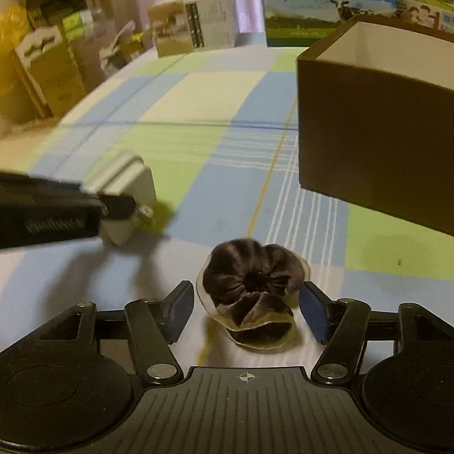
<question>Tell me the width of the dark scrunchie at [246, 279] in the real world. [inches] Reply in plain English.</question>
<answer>Close to 1.6 inches.</answer>
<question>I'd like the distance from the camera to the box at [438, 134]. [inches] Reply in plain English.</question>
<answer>The box at [438, 134] sits about 6.0 inches away.</answer>
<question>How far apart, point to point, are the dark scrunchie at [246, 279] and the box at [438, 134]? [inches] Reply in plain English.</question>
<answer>They're about 5.9 inches apart.</answer>
